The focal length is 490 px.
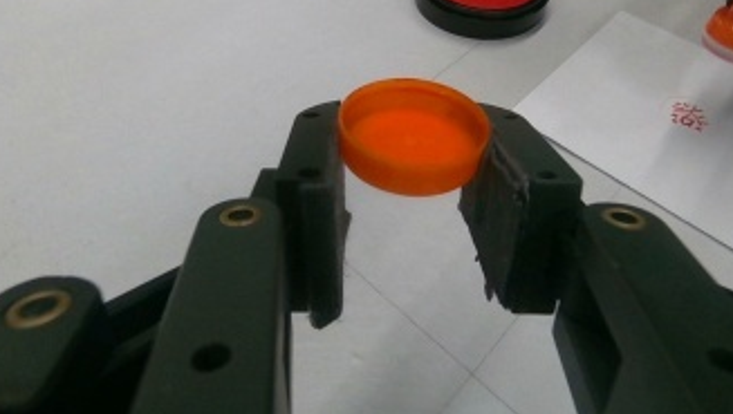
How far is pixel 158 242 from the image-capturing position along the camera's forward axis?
173mm

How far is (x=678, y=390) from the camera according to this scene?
49 mm

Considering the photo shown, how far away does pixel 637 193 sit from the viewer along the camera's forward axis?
185 millimetres

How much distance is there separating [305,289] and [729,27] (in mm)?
181

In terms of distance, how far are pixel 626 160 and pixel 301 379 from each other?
15.1 centimetres

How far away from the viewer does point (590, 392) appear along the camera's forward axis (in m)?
0.070

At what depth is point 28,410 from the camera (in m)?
0.046

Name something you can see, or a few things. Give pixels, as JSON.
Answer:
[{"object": "round orange cap", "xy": [413, 133]}]

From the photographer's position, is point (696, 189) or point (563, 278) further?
point (696, 189)

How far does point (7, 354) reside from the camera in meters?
0.051

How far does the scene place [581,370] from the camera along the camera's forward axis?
0.073m

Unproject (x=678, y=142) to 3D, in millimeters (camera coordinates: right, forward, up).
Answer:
(130, 200, 27)

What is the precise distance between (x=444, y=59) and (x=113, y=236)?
16.1cm

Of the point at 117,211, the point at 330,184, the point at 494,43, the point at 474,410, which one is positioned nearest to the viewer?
the point at 330,184

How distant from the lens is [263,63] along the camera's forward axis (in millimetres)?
227

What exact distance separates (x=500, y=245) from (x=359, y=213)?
95 millimetres

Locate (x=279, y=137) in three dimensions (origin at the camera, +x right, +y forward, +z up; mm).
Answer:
(-36, 201, 29)

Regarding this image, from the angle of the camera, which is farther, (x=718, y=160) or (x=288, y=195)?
(x=718, y=160)
